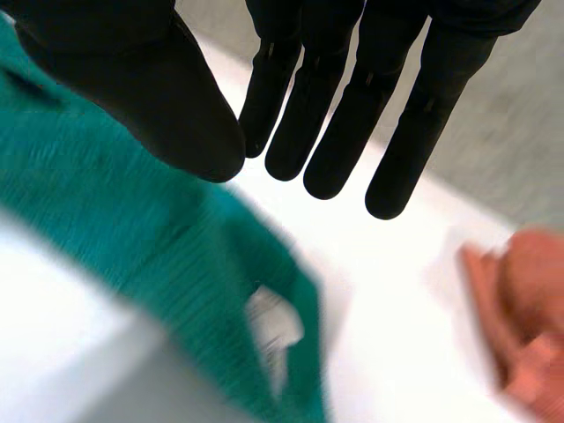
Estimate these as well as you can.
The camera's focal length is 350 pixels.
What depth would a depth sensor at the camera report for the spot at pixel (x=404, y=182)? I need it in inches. 4.8 inches
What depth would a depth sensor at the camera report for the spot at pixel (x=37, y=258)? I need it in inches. 6.8 inches
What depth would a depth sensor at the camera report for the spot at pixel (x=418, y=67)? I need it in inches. 23.2 inches
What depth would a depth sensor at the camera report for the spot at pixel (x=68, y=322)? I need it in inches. 6.1 inches
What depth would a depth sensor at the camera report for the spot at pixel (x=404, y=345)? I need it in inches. 9.1 inches
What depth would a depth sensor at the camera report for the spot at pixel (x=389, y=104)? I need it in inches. 24.8 inches
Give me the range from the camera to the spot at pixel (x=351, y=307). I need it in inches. 9.5 inches
